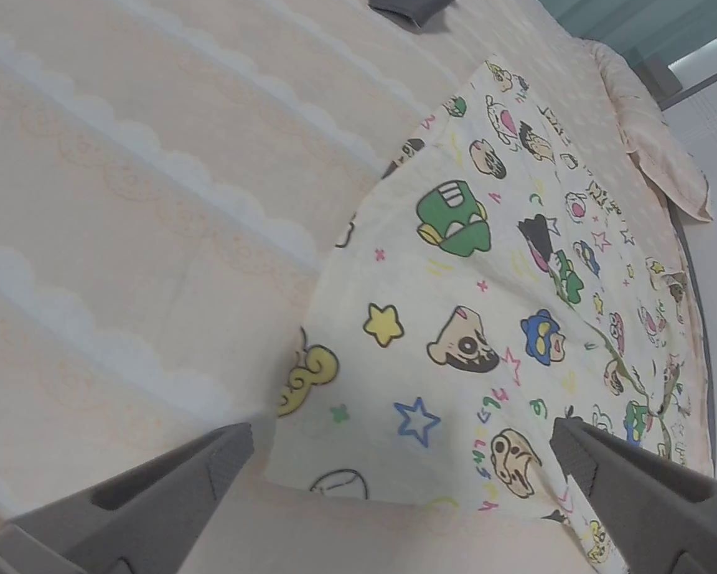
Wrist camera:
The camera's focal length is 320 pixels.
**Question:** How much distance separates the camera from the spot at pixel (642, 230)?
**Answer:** 0.444 m.

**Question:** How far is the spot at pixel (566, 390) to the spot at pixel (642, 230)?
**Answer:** 0.469 m.

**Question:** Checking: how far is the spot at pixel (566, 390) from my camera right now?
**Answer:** 0.205 m.

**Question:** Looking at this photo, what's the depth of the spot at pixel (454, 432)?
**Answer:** 0.152 m.

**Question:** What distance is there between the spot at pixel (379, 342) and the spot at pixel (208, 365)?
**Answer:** 0.073 m.

